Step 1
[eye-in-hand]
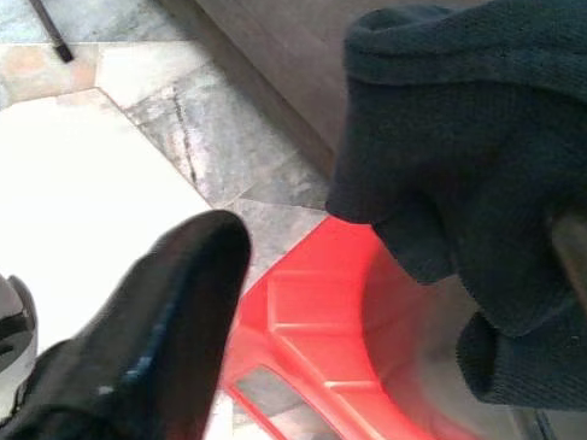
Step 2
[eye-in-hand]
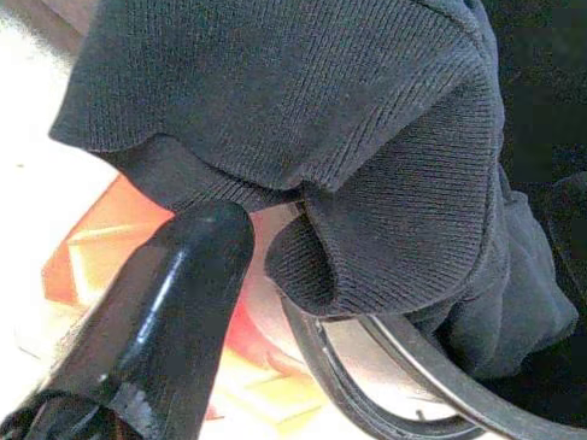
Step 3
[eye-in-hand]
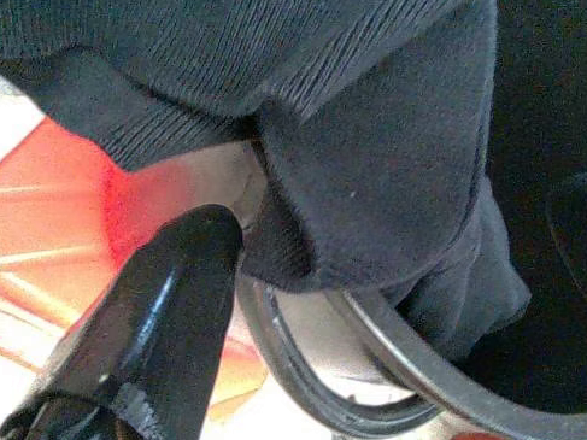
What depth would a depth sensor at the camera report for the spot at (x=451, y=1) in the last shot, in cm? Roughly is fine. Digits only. 9
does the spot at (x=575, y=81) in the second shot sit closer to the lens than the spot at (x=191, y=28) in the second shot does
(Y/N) N
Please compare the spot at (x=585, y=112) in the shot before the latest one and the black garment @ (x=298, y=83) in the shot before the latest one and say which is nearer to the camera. black garment @ (x=298, y=83) in the shot before the latest one
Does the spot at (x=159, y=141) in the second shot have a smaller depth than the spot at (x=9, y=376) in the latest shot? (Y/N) Y
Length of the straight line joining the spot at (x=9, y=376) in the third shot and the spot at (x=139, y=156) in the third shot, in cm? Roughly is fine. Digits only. 71
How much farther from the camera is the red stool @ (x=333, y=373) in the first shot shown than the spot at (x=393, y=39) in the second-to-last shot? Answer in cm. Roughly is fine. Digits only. 29
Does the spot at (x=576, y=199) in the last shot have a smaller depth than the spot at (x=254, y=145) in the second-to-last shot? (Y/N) Y
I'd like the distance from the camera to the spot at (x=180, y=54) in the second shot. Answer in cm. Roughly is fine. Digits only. 12
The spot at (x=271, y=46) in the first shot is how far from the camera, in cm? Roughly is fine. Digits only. 69
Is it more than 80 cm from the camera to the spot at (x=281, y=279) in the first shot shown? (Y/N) N
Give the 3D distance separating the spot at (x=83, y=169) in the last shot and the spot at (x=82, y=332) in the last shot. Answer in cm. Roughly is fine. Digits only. 34
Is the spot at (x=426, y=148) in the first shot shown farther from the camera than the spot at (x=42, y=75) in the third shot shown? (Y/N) Y
